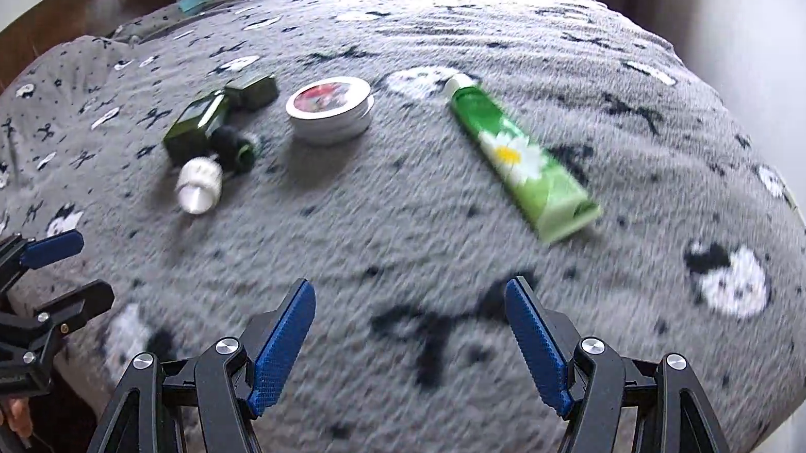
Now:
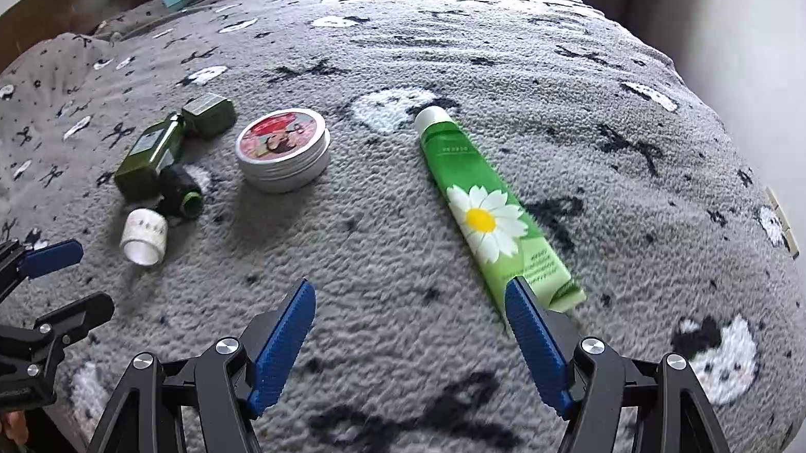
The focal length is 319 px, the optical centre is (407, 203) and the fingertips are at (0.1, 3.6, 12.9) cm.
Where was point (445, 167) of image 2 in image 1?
[475, 117]
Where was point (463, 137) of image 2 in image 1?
[487, 98]
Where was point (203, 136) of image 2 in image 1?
[247, 108]
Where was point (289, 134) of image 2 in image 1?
[337, 96]
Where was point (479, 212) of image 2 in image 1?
[507, 149]
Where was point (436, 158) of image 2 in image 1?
[466, 111]
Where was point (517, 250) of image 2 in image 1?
[542, 177]
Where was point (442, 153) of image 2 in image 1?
[471, 107]
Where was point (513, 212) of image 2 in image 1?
[535, 152]
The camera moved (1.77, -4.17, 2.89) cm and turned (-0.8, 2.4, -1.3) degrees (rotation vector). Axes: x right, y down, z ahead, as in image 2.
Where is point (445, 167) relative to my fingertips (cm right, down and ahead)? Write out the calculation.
Same point in image 1: (475, 117)
Lens distortion: small
Corrected for the turn = (475, 117) rotated by (0.8, -2.4, 1.3) degrees = (463, 114)
Parallax in y = 114 − 167 = -53 px
Pixels from centre = 114 − 203 = -89 px
Depth = (focal length × move down − pixels from centre × move ahead) ÷ parallax = (319 × (-4.17) − (-89) × 2.89) ÷ (-53) = (-1330.23 − (-257.21)) ÷ (-53) = -1073.02 ÷ (-53) = 20.2 cm
Right of the camera = (x − centre x) × depth ÷ focal length = (445 − 407) × 20.2 ÷ 319 = 2.4 cm
Down from the camera = (y − centre y) × depth ÷ focal length = (167 − 203) × 20.2 ÷ 319 = -2.3 cm
From the fingertips = (right, down, depth) − fingertips = (2.4, -2.3, 20.2) − (0.1, 3.6, 12.9) = (2.3, -5.9, 7.3) cm
Is that point where the fingertips would close? no
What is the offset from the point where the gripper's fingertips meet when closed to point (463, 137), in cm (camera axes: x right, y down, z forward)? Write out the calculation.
Same point in image 1: (487, 98)
Lens distortion: too large to triangulate
Estimated depth ≈ 21.3 cm
Right of the camera ≈ 3.9 cm
Down from the camera ≈ -4.5 cm
From the fingertips = (right, down, depth) − fingertips = (3.9, -4.5, 21.3) − (0.1, 3.6, 12.9) = (3.8, -8.1, 8.4) cm
Is that point where the fingertips would close? no
